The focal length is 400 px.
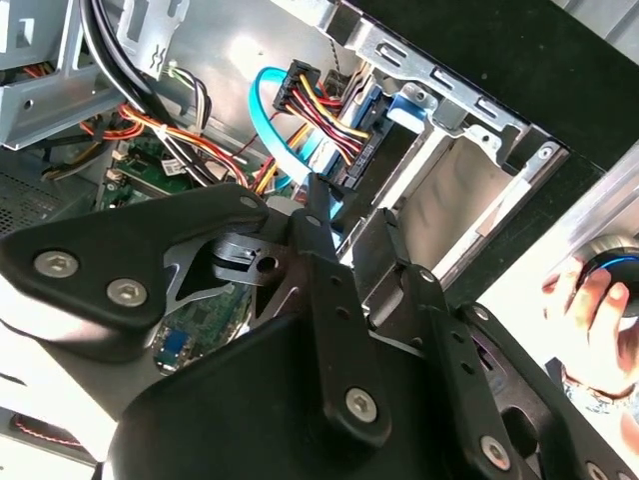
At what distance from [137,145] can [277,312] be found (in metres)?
0.295

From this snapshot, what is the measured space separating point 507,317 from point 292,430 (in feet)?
1.402

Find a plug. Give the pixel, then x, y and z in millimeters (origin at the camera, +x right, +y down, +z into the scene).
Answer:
(294, 81), at (-11, -71, 179)

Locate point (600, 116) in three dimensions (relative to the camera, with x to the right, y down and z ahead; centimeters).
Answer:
(11.0, -4.7, 15.2)

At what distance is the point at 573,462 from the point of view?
0.261 feet

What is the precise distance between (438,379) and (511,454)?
0.019 m

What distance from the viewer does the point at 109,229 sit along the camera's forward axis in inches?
3.15

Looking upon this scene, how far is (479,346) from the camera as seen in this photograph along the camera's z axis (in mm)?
114

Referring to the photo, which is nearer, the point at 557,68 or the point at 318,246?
the point at 318,246

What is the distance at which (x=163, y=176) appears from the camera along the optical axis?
0.336 m

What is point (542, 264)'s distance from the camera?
1.289 ft

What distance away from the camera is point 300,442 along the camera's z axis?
0.062 m

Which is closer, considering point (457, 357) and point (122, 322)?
point (122, 322)

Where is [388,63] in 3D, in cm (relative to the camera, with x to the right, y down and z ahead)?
(2.7, -6.8, 15.3)

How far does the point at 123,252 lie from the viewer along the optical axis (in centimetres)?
7.6

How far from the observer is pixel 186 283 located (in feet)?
0.352

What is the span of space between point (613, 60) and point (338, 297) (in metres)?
0.140

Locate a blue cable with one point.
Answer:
(256,106)

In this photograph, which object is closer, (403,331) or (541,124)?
(403,331)
